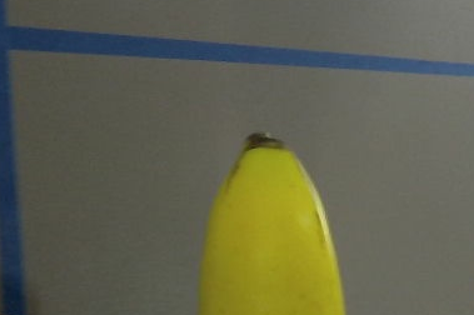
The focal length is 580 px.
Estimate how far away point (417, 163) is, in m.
0.43
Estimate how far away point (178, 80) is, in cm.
30.0
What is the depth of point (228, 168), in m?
0.32
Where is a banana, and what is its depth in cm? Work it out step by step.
Position in the image: (272, 313)
Edge pixels: (200, 287), (340, 287)
Span in the image = 340 − 200 = 140 px
True span ≈ 3.6 cm
Distance = focal length × true span / span in the image = 580 × 3.6 / 140 = 14.9 cm
